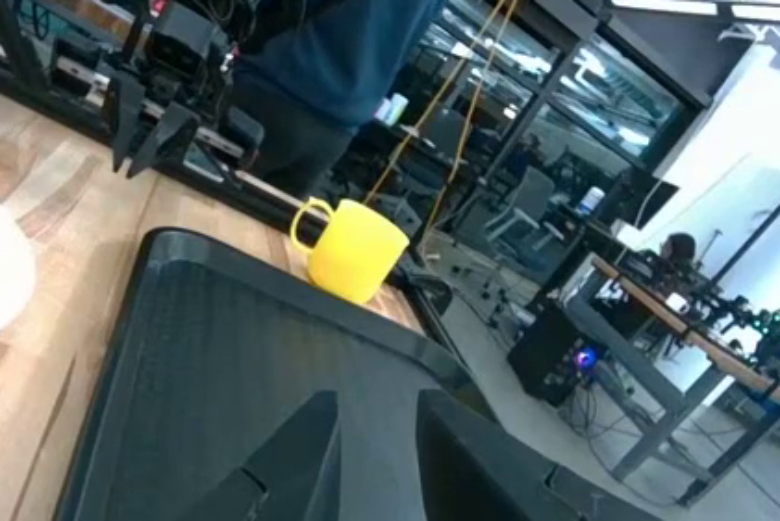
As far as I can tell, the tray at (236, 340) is 46.7 centimeters from the camera.
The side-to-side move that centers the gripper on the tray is 8.5 centimeters left.
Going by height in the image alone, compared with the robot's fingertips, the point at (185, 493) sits lower.
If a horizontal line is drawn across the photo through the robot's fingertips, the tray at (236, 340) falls above it.
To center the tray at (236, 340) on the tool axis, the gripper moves 8.5 centimeters left and 12.3 centimeters down.
